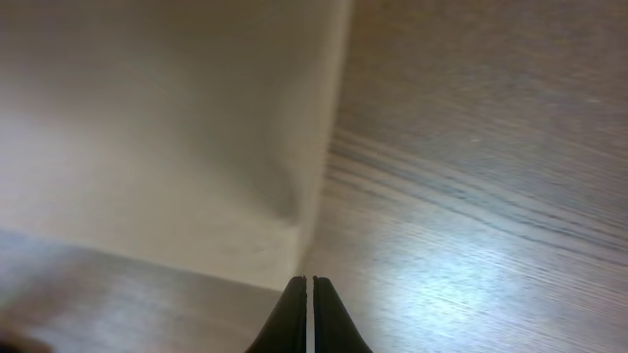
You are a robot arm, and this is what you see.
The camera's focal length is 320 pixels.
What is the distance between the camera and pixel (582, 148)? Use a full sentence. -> Pixel (582, 148) appears at a camera distance of 19 centimeters.
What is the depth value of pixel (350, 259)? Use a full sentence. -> Pixel (350, 259) has a depth from the camera of 24 centimeters.
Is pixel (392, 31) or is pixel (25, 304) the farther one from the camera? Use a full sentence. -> Of pixel (392, 31) and pixel (25, 304), the camera is farther from pixel (25, 304).
